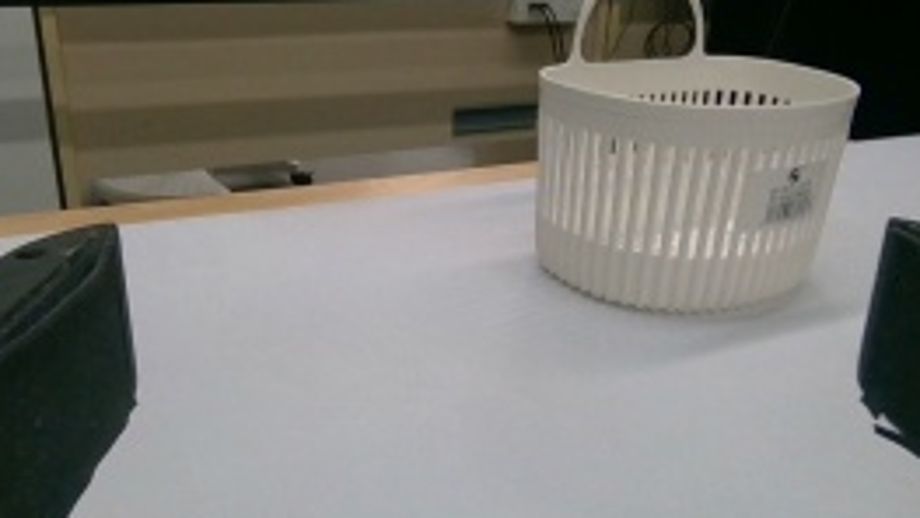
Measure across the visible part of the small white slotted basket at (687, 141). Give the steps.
Actual size ≈ 13.9 cm
Edges: (540, 103), (830, 184)
Size in the image = √((830 − 540)² + (184 − 103)²) = 301 px
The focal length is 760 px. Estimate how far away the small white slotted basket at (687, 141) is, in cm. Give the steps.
Distance from the camera = focal length × actual size / size in the image = 760 × 13.9 / 301 = 35.1 cm
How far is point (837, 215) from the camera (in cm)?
49.2
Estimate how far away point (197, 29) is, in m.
1.406
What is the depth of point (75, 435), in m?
0.076
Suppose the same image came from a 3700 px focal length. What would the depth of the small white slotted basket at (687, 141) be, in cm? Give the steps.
Distance from the camera = focal length × actual size / size in the image = 3700 × 13.9 / 301 = 170.9 cm
